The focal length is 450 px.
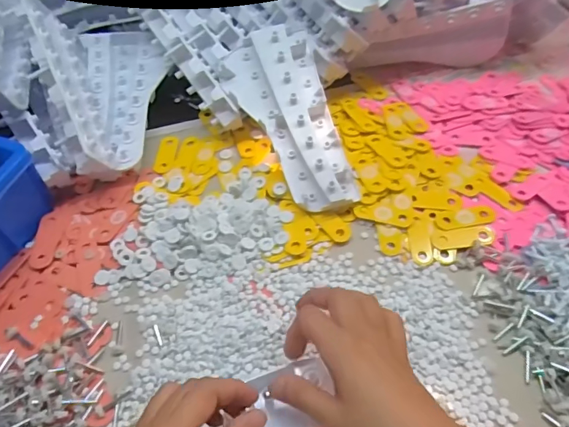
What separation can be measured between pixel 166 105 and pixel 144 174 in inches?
4.97

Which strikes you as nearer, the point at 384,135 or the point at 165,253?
the point at 165,253

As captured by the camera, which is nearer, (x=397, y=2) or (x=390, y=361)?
(x=390, y=361)

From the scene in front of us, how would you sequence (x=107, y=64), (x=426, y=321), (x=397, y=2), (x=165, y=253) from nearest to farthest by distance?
1. (x=426, y=321)
2. (x=165, y=253)
3. (x=397, y=2)
4. (x=107, y=64)

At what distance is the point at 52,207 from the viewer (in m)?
0.503

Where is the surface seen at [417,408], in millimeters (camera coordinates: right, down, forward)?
(87, 128, 292)

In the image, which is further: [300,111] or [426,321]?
[300,111]

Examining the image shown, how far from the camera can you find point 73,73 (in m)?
0.521

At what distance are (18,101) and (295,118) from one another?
291 mm

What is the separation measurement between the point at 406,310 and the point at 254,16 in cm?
41.7

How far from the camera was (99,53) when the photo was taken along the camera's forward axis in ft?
1.940

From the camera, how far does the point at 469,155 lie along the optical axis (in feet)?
1.791

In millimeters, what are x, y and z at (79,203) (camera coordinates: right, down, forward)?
(-234, -12, 509)

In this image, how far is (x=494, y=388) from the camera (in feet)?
1.253

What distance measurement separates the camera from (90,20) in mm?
676

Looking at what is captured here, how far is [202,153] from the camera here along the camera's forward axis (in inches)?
21.93

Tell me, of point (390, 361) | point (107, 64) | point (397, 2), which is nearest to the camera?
point (390, 361)

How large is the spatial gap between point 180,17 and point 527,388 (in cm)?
55.1

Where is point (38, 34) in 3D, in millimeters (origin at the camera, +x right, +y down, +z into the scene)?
(-260, -190, 472)

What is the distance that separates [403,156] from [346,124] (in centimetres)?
9.0

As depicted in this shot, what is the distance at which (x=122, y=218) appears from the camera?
0.498m

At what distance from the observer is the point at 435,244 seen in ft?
1.543

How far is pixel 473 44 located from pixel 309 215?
0.351 metres
